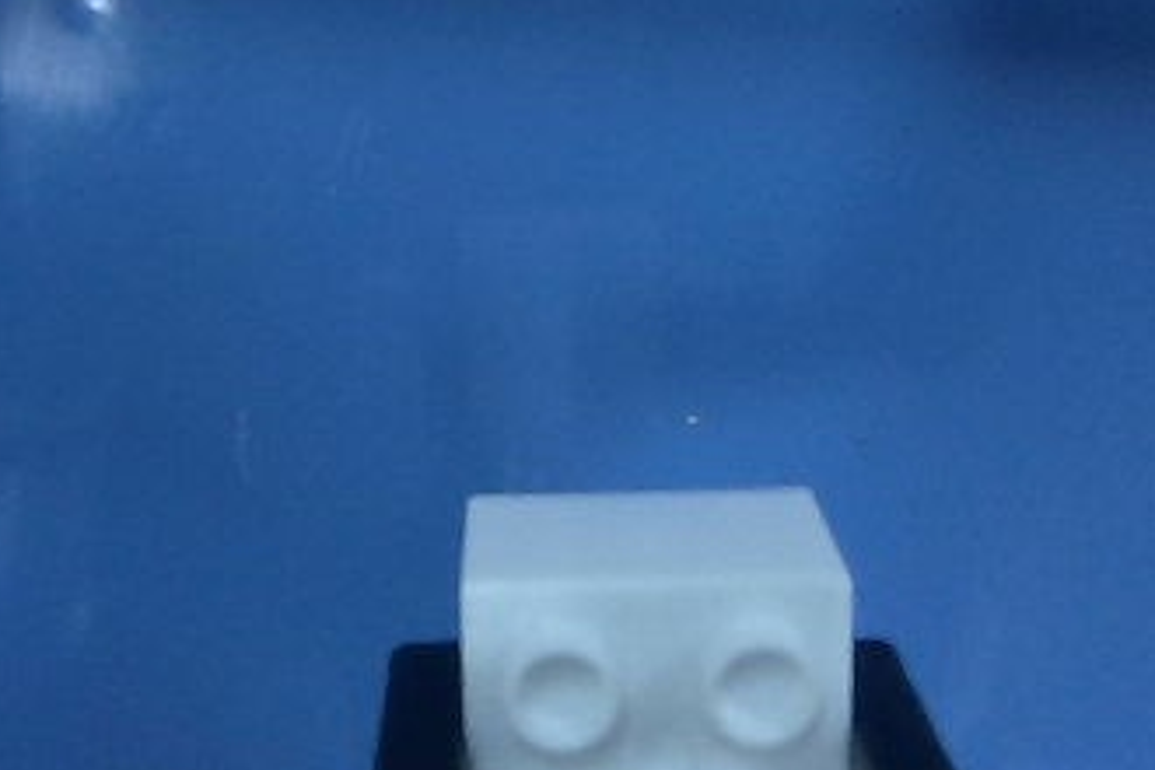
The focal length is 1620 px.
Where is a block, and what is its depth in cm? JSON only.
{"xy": [656, 642], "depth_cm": 13.8}
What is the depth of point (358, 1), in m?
0.20
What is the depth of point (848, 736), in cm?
14.0
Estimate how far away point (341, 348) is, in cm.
20.3
